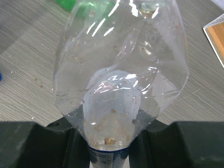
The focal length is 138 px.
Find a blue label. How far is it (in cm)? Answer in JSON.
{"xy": [109, 158], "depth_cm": 7.4}
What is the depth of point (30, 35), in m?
0.276
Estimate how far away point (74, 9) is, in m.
0.294
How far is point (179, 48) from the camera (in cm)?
34.8
